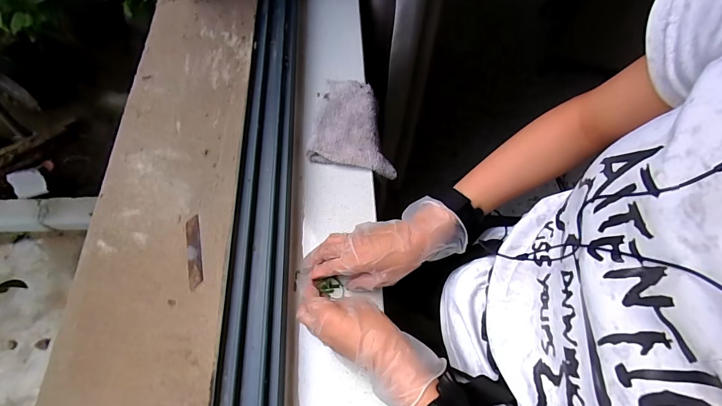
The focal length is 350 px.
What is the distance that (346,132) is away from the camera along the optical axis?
20.75 inches

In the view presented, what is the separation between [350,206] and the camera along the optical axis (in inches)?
19.13

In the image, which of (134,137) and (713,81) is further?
(134,137)

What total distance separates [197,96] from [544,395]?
0.624 meters

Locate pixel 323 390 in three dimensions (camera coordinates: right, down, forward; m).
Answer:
(-0.042, 0.209, 0.388)

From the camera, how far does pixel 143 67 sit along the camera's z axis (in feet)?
1.998

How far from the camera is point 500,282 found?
33.0cm

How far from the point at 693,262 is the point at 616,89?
0.786ft

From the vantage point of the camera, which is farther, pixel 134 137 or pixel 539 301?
pixel 134 137

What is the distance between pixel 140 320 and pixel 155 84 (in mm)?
392

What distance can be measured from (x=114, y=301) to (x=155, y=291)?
0.054 m

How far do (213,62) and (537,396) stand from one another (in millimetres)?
678

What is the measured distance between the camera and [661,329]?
167 mm

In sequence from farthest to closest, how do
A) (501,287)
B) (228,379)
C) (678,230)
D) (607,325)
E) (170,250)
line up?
(170,250) > (228,379) > (501,287) > (607,325) > (678,230)

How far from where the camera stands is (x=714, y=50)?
8.18 inches

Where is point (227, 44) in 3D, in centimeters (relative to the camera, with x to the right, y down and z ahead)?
(-25.3, -30.2, 66.2)

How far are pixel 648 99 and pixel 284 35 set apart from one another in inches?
20.94

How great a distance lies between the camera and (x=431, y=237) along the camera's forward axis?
381 millimetres

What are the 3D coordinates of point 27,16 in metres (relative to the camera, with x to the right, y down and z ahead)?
(-1.273, -0.711, 1.329)

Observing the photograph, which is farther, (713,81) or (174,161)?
(174,161)

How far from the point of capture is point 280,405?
37.7 cm

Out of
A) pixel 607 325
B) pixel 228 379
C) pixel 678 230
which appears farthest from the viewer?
pixel 228 379

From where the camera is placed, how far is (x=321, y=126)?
53.0 cm
